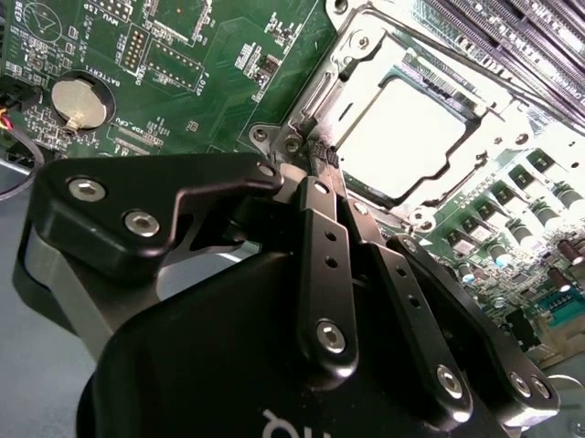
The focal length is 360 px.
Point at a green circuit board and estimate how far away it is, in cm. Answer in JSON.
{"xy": [196, 70], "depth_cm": 13.5}
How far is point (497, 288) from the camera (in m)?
0.213
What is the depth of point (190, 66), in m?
0.134
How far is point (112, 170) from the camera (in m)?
0.081
